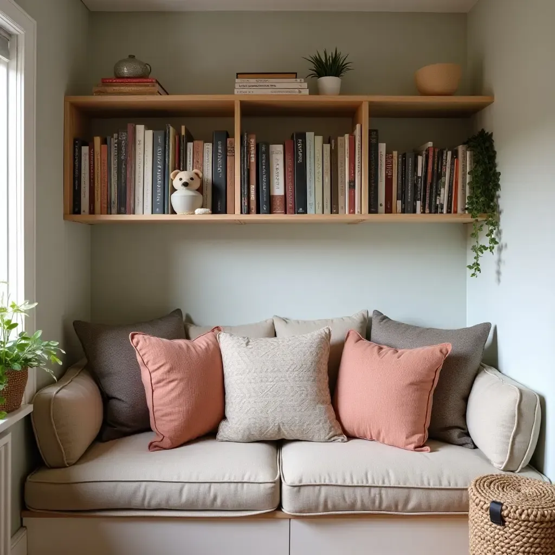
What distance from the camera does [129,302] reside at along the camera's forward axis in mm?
2814

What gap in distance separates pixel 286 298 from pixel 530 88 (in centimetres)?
142

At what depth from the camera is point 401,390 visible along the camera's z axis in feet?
7.25

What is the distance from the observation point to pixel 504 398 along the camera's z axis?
2084mm

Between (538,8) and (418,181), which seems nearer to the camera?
(538,8)

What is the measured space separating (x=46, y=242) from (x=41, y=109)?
53 centimetres

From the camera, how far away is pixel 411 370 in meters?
2.23

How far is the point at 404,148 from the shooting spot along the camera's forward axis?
2801 millimetres

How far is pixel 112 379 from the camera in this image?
2.36 meters

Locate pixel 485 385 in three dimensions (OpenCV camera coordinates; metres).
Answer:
(0.84, 0.44, 2.26)

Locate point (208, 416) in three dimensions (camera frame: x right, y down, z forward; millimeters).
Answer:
(-279, 565, 2273)

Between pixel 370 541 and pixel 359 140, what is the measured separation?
5.42ft

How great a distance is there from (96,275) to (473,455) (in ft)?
6.29

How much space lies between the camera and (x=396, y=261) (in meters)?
2.82

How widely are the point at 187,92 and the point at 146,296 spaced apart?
3.40 ft

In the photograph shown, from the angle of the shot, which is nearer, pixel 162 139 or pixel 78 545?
pixel 78 545

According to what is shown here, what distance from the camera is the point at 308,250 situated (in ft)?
9.25

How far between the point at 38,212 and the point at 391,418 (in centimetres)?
161

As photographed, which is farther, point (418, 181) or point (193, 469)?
point (418, 181)

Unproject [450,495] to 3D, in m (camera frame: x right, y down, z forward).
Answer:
(0.61, 0.77, 1.99)

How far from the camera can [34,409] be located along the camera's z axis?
81.2 inches
